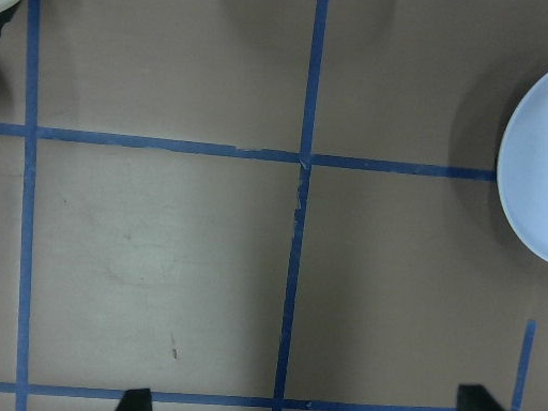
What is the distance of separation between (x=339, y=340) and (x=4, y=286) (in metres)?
0.314

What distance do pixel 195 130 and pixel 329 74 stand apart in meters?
0.127

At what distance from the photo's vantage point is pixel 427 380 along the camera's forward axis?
49.1 cm

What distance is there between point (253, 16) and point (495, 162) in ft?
0.842

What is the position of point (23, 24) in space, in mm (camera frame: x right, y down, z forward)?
(-209, -151, 413)

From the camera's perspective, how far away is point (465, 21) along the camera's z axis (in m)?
0.445

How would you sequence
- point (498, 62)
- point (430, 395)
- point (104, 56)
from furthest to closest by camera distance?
point (430, 395)
point (498, 62)
point (104, 56)

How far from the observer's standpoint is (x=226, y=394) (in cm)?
47.5

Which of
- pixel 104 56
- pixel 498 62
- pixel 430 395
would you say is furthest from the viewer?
pixel 430 395

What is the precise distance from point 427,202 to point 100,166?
299 millimetres

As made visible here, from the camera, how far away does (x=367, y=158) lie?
455 mm

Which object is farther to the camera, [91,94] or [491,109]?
[491,109]

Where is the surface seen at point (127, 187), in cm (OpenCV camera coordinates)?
(-13.0, -1.6, 43.9)

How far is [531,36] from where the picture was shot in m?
0.453

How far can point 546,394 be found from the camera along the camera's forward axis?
1.659ft

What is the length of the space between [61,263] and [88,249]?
0.028m

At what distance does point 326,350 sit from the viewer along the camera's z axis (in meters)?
0.477

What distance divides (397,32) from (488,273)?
0.792ft

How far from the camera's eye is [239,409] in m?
0.478

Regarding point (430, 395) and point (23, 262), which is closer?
point (23, 262)

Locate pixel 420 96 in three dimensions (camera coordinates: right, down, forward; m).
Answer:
(0.131, -0.097, 0.451)

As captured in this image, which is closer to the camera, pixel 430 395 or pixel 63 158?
pixel 63 158

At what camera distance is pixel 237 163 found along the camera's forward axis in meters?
0.445
